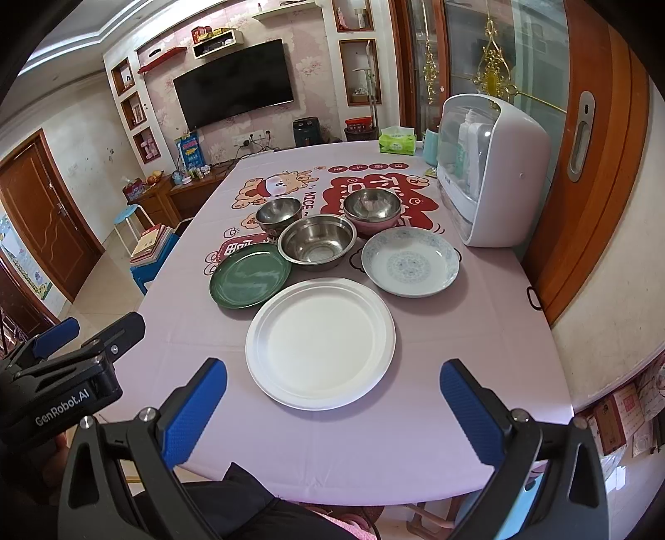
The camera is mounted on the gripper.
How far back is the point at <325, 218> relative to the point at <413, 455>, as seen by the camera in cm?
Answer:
26.7cm.
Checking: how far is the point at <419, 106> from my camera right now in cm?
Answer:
120.4cm.
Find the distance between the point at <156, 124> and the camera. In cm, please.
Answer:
171.9cm.
